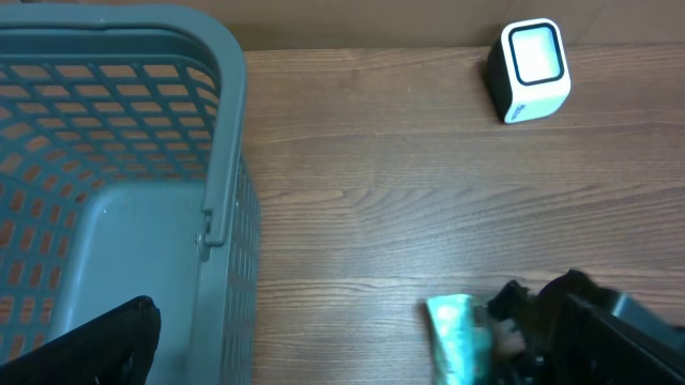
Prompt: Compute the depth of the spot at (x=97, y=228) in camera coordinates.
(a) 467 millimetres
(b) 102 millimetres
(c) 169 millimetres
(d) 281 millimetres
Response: a

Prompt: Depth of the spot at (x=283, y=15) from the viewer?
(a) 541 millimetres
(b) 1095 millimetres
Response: a

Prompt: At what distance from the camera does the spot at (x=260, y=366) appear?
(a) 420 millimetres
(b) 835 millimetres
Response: a

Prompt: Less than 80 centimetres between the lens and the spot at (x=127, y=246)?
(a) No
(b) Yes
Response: b

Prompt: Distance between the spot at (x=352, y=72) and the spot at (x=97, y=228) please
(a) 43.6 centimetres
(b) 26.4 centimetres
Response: a

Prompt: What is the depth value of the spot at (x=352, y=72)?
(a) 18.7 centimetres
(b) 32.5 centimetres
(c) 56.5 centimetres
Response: c

